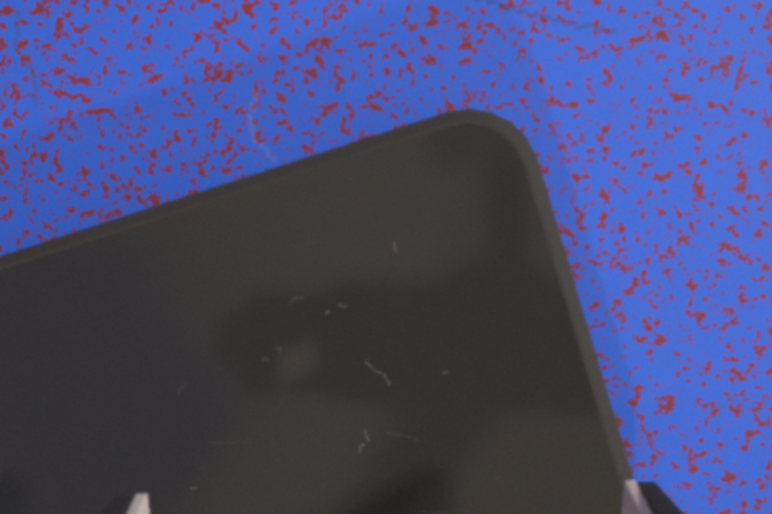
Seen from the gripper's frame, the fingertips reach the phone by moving 2.2cm to the left, 0.1cm up and 3.0cm forward.
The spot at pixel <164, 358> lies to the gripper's left.
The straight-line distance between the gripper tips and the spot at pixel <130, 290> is 5.1cm.
